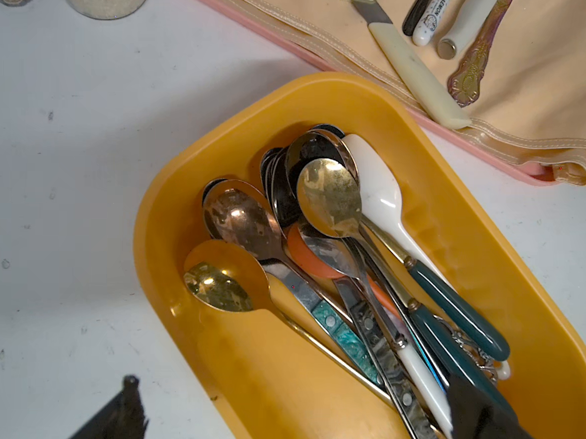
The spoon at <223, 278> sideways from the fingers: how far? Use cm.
left by 4.1 centimeters
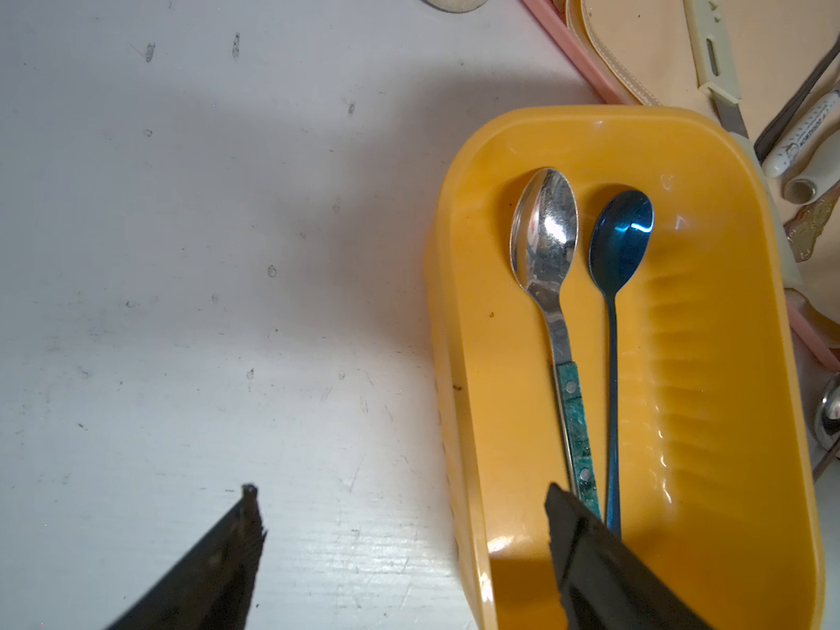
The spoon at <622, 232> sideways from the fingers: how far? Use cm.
right by 12.2 centimeters
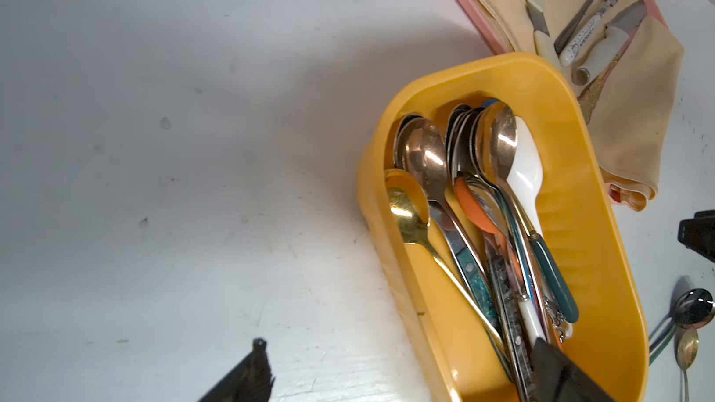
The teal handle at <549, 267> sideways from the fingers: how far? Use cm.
right by 11.7 centimeters
